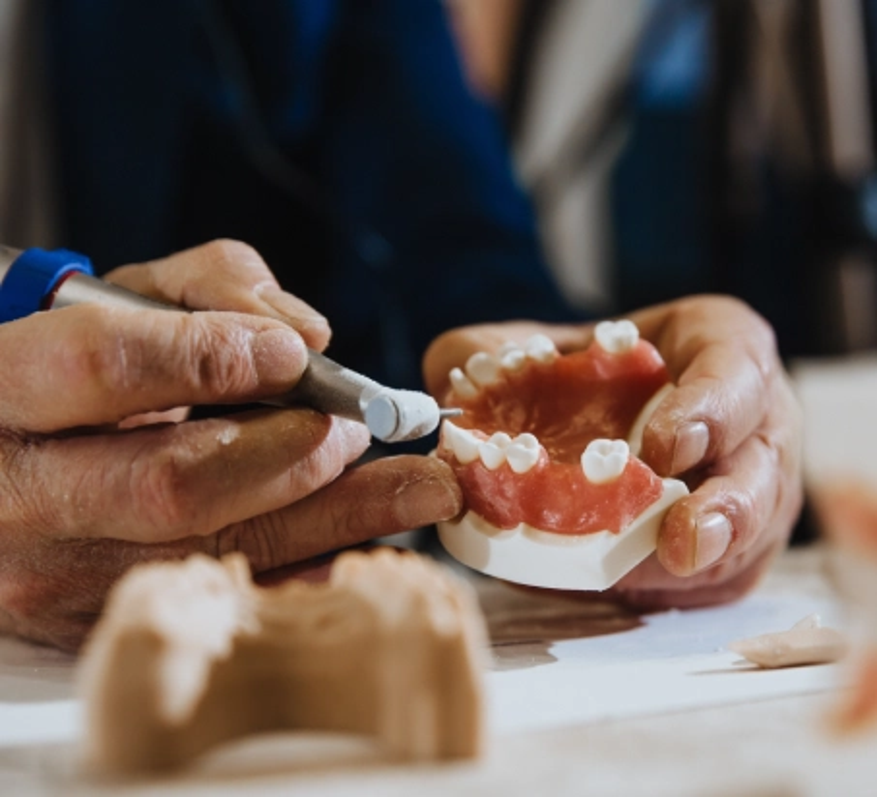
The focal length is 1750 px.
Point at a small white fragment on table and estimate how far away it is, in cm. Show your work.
Position in the image: (794, 645)
Endpoints: (728, 649), (846, 641)
Apparent size = √((846 − 728)² + (649 − 641)²) = 118 px
Actual size ≈ 2.2 cm
Distance = focal length × actual size ÷ apparent size = 1750 × 2.2 ÷ 118 = 32.6 cm
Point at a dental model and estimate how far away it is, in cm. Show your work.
Position in the image: (281, 662)
Endpoints: (80, 674), (483, 647)
Apparent size = √((483 − 80)² + (674 − 647)²) = 404 px
Actual size ≈ 6.4 cm
Distance = focal length × actual size ÷ apparent size = 1750 × 6.4 ÷ 404 = 27.7 cm
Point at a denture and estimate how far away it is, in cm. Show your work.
Position in the image: (558, 461)
Endpoints: (535, 585), (599, 324)
Apparent size = √((599 − 535)² + (585 − 324)²) = 269 px
Actual size ≈ 5.4 cm
Distance = focal length × actual size ÷ apparent size = 1750 × 5.4 ÷ 269 = 35.1 cm
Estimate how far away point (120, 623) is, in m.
0.27
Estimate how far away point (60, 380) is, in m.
0.32
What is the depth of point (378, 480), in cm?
35.5
